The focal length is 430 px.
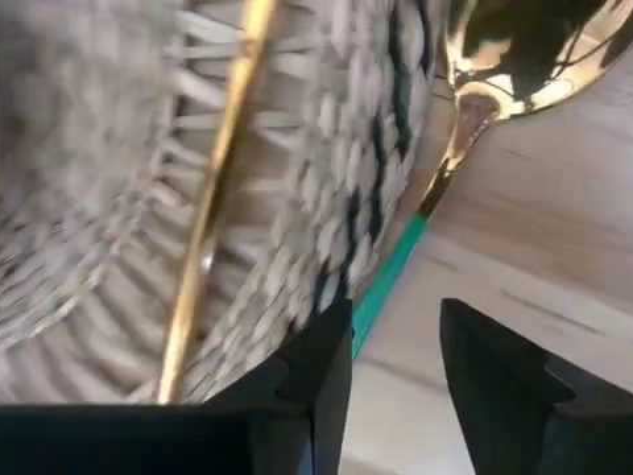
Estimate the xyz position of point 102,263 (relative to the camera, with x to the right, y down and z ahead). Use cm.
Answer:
(-6.5, 0.8, 13.6)

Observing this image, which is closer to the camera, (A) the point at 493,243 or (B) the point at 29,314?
(A) the point at 493,243

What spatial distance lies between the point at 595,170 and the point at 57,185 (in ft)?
0.483

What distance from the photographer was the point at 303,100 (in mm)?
108

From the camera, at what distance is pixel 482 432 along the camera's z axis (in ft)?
0.251

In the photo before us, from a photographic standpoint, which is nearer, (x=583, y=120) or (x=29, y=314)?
(x=583, y=120)

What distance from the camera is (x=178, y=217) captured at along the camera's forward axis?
126 mm

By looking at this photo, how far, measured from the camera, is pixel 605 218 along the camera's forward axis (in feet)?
0.338

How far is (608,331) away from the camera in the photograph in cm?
11.2

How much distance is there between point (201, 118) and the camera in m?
0.117

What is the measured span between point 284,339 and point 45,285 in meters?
0.078

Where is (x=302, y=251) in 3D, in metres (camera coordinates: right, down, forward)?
(-0.004, 0.004, 0.121)

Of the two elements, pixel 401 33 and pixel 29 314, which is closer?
pixel 401 33

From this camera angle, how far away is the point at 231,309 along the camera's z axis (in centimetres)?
13.1

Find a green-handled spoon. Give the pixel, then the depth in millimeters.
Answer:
(459, 157), 107 millimeters

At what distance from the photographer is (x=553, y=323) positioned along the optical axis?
114mm

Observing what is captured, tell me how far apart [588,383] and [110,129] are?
12.6 cm

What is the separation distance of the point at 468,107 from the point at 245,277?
0.076m
